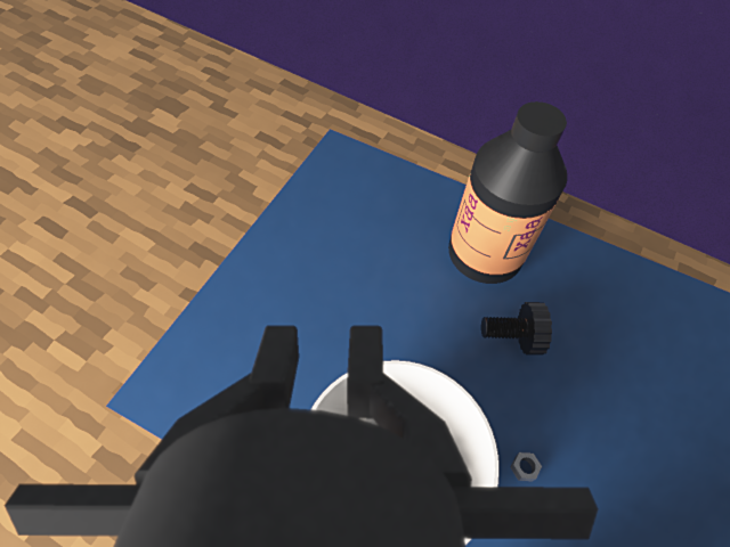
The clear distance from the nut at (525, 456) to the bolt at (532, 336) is 6.8 centimeters.
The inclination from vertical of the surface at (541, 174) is 33°.
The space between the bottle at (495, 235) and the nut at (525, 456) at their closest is 13.4 centimeters.
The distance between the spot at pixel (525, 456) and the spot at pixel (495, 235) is 15.0 centimeters.
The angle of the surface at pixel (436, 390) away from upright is 2°.
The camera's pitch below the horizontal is 58°.
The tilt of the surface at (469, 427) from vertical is 3°.
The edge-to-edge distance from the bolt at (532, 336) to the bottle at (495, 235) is 3.1 centimeters.
